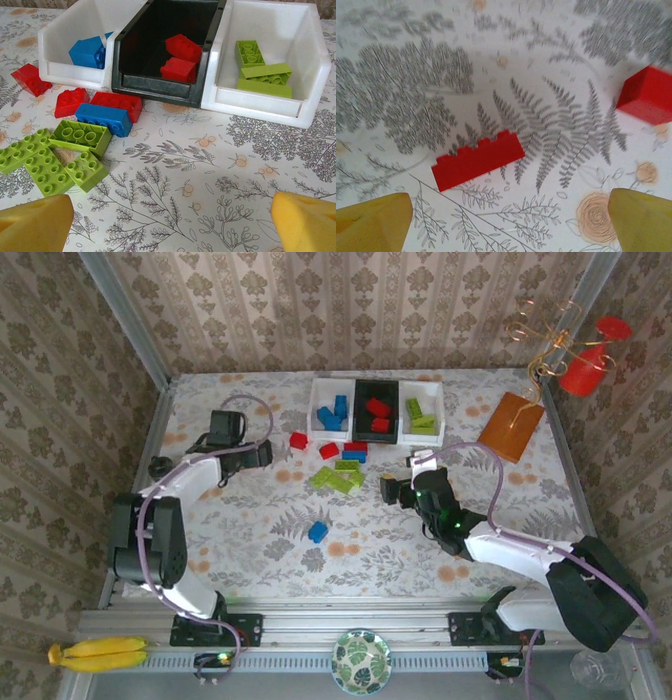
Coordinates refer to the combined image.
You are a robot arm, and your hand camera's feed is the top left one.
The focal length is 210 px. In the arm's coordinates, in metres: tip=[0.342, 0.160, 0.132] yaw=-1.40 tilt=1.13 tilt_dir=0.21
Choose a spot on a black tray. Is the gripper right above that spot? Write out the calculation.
Black tray: at (154, 85)
Spot straight below the gripper: (182, 247)
Error right in the image ≈ -0.024 m
Error up in the image ≈ 0.173 m
Image right, in the arm's axes = (cos(yaw), sin(yaw)) = (cos(-1.40), sin(-1.40)) = (0.170, -0.985)
Image up, in the arm's axes = (-sin(yaw), cos(yaw)) = (0.985, 0.170)
Move = error right × image right + error up × image up = -0.024 × (0.170, -0.985) + 0.173 × (0.985, 0.170) = (0.166, 0.053) m
Goal = tip + move = (0.342, 0.160) + (0.166, 0.053) = (0.508, 0.213) m
Length of the move = √(0.166² + 0.053²) = 0.174 m
Lined up (within 0.02 m)? 0.174 ≥ 0.02, so no
